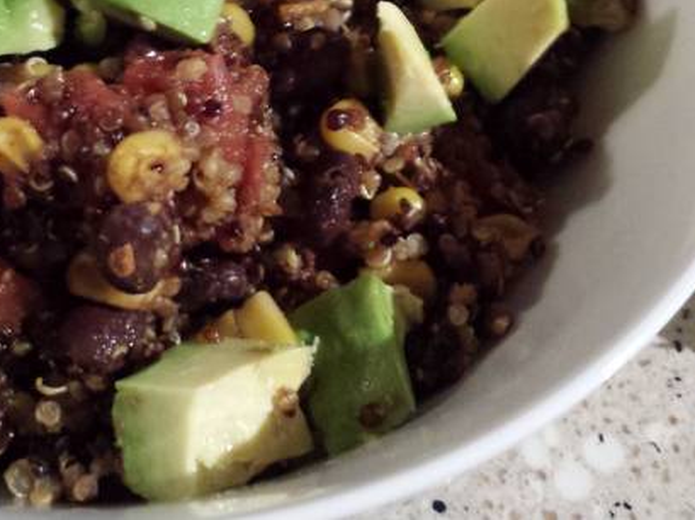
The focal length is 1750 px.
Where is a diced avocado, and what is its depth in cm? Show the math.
Location: (211, 417)
Edges: (123, 454), (308, 374)
Apparent span = √((308 - 123)² + (454 - 374)²) = 202 px
True span ≈ 2.4 cm
Depth = focal length · true span / apparent span = 1750 · 2.4 / 202 = 20.8 cm
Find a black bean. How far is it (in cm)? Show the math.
Location: (330, 197)
Edges: (318, 245), (340, 153)
Apparent span = √((340 - 318)² + (245 - 153)²) = 95 px
True span ≈ 1.3 cm
Depth = focal length · true span / apparent span = 1750 · 1.3 / 95 = 23.9 cm
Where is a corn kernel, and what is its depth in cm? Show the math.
Location: (252, 323)
Edges: (199, 332), (288, 322)
Apparent span = √((288 - 199)² + (332 - 322)²) = 90 px
True span ≈ 1.1 cm
Depth = focal length · true span / apparent span = 1750 · 1.1 / 90 = 21.4 cm
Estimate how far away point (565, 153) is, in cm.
24.8
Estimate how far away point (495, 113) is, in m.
0.25
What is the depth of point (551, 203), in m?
0.25
